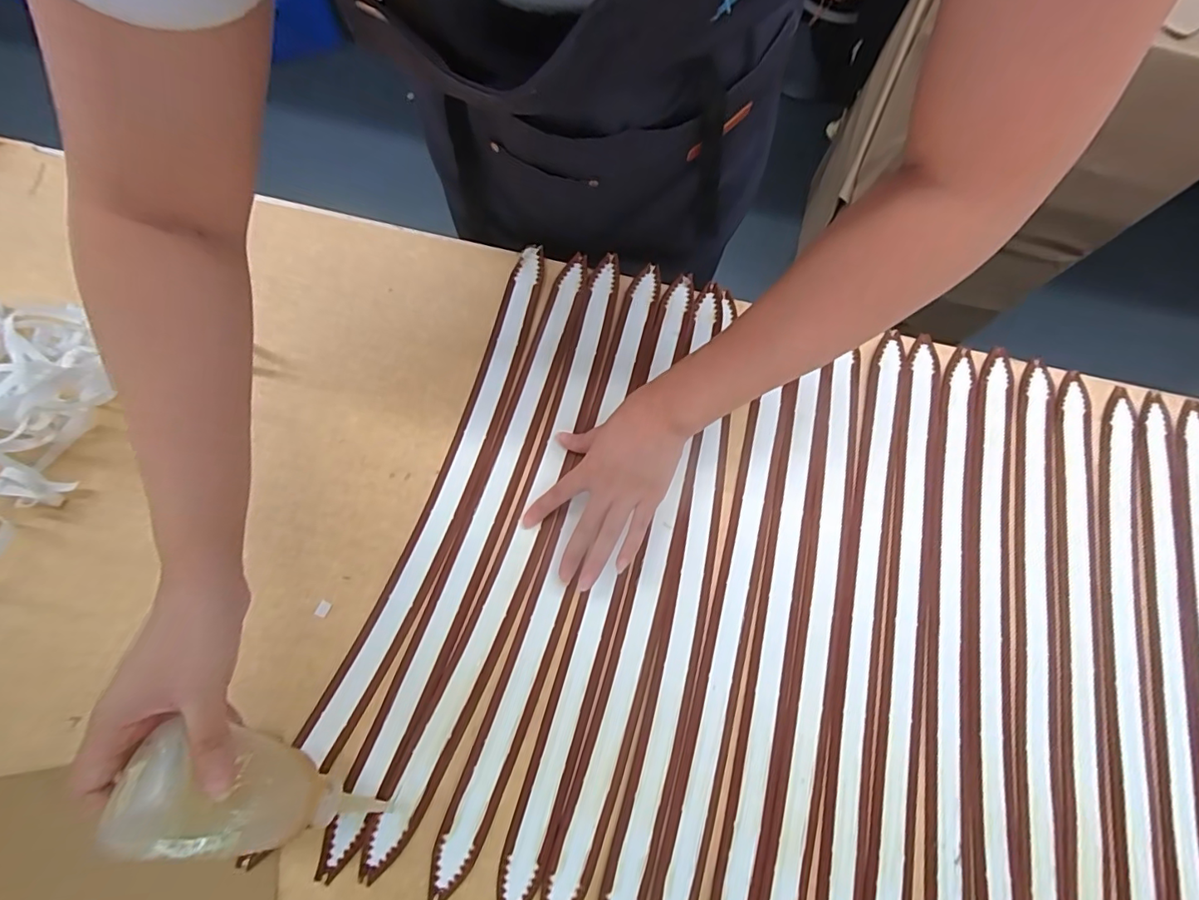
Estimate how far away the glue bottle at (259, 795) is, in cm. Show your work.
Opposite edges: (104, 805), (387, 805)
Actual size ≈ 17.7 cm
Apparent size = 387 - 104 = 283 px
Focal length ≈ 520 px
Depth = focal length × actual size / apparent size = 520 × 17.7 / 283 = 32.5 cm
